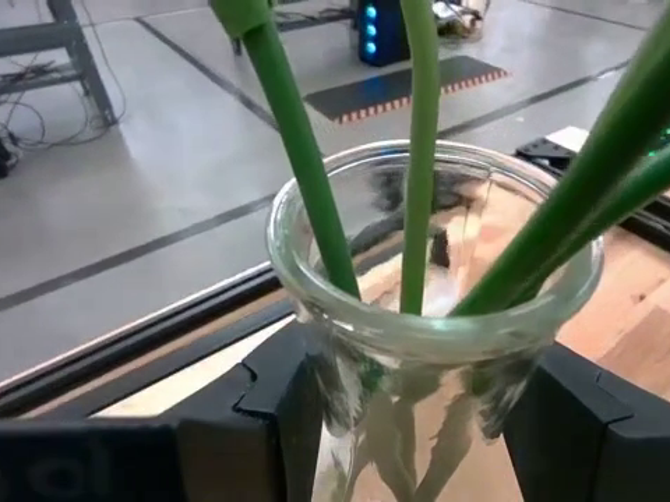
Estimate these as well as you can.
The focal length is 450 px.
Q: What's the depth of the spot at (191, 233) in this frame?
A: 1982 mm
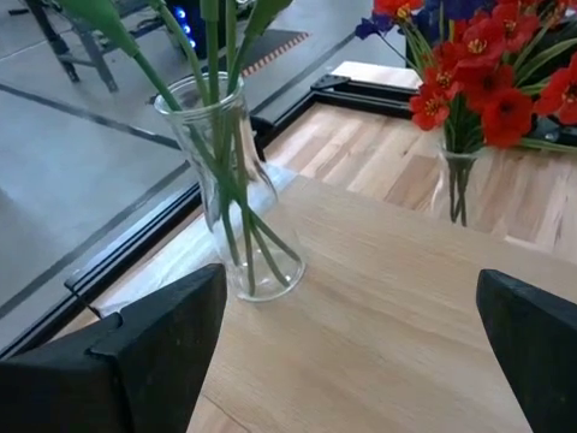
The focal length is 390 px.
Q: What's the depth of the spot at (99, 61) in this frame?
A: 3159 mm
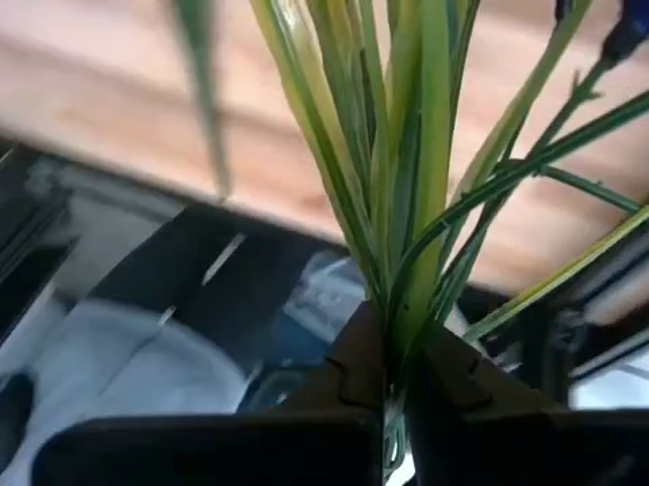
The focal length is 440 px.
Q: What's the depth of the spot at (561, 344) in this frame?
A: 269 mm
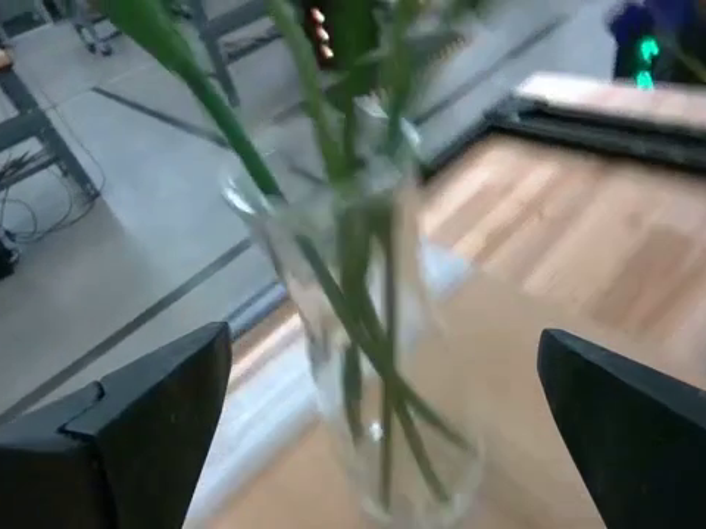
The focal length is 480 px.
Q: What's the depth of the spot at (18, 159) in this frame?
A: 2681 mm
